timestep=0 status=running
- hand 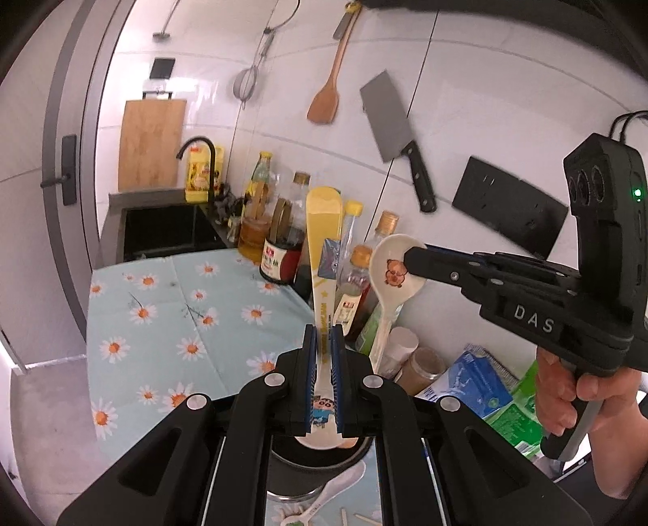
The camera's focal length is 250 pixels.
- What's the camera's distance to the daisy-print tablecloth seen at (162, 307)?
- About 0.409m.
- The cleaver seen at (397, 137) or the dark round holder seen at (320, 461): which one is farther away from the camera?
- The cleaver is the more distant one.
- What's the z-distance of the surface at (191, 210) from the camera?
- About 0.887m.
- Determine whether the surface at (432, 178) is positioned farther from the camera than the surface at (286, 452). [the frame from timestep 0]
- yes
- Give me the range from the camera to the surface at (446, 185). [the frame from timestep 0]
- Roughly 0.348m.
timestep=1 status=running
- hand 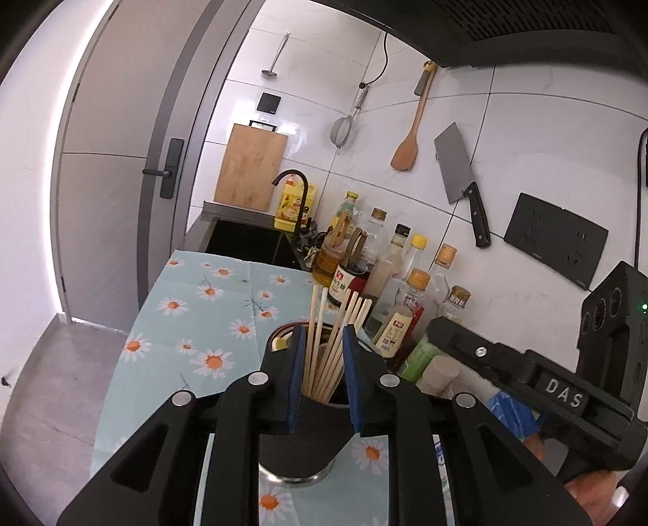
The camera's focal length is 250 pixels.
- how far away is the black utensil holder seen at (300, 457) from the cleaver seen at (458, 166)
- Around 0.539m.
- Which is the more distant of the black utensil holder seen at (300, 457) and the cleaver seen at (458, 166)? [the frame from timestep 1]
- the cleaver
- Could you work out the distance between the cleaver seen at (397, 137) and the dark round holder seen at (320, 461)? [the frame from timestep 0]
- Estimated: 0.458m.
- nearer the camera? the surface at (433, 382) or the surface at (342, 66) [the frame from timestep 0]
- Pretty sure it's the surface at (433, 382).
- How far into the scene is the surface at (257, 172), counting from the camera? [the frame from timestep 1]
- Estimated at 1.013m.
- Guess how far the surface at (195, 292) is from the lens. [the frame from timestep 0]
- 0.478m or so.
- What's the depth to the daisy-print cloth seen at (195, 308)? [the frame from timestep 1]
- About 0.430m.
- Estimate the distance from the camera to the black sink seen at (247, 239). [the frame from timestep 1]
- Somewhere near 1.054m.
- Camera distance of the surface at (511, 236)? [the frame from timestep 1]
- I'd estimate 0.316m.
